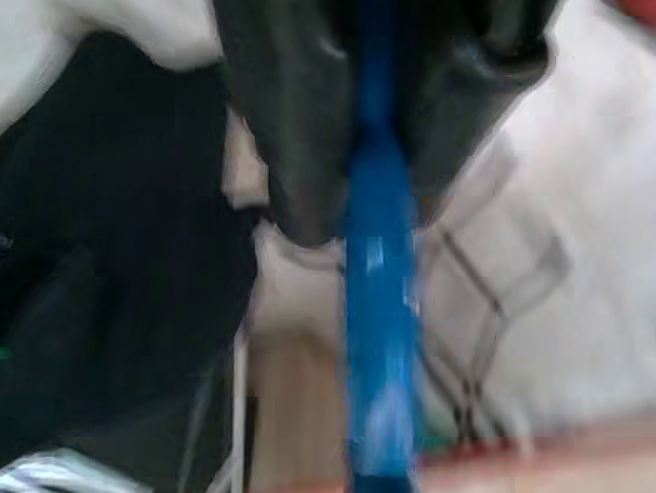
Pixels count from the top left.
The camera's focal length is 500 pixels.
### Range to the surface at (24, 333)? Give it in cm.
approximately 34.6 centimeters

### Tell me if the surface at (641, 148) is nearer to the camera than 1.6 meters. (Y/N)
Y

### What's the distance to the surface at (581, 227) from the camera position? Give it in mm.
approximately 1044 millimeters

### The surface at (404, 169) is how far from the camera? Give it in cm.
approximately 6.7 centimeters

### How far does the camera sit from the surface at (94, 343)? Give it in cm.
approximately 36.3 centimeters

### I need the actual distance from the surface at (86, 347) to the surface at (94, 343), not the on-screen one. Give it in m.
approximately 0.006 meters

